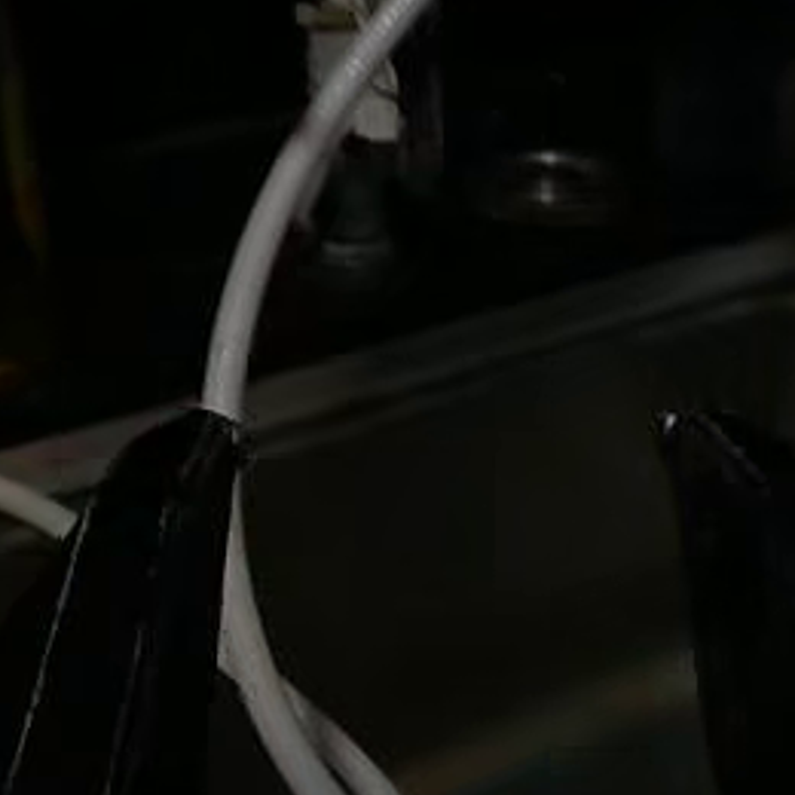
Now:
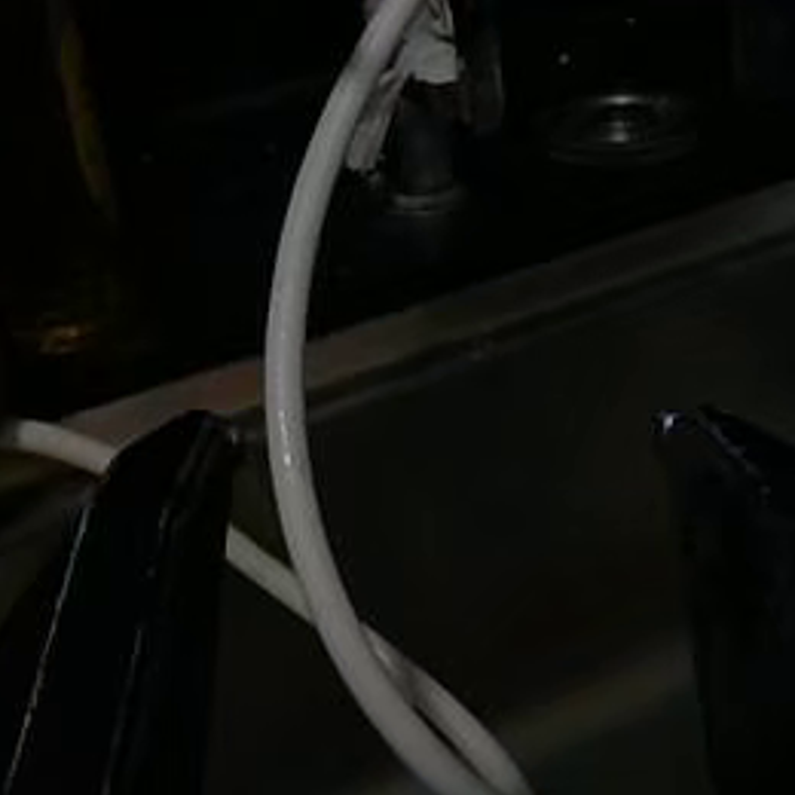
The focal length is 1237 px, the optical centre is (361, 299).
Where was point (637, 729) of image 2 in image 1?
[533, 780]
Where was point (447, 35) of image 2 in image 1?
[390, 92]
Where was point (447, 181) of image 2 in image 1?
[377, 233]
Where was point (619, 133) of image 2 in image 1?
[545, 193]
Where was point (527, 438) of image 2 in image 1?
[444, 493]
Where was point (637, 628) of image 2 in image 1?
[538, 680]
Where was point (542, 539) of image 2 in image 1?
[452, 592]
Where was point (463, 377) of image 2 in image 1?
[385, 432]
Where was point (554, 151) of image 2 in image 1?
[483, 207]
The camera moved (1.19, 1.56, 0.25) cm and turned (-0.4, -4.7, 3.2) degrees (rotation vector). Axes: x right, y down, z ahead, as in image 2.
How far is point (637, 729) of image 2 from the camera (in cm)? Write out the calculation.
Same point in image 1: (533, 780)
Lens distortion: small
Corrected for the turn = (533, 780) rotated by (0.4, 4.7, -3.2) degrees = (664, 764)
Parallax in y = 764 - 729 = 35 px
Pixels from centre = 764 - 299 = 465 px
Depth = (focal length · move down - pixels from centre · move ahead) / parallax = (1237 · 1.56 - 465 · 0.25) / 35 = (1929.72 - 116.25) / 35 = 1813.47 / 35 = 51.8 cm
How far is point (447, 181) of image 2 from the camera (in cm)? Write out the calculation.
Same point in image 1: (377, 233)
Lens distortion: small
Corrected for the turn = (377, 233) rotated by (0.4, 4.7, -3.2) degrees = (475, 220)
Parallax in y = 220 - 181 = 39 px
Pixels from centre = 220 - 299 = -79 px
Depth = (focal length · move down - pixels from centre · move ahead) / parallax = (1237 · 1.56 - (-79) · 0.25) / 39 = (1929.72 - (-19.75)) / 39 = 1949.47 / 39 = 50.0 cm
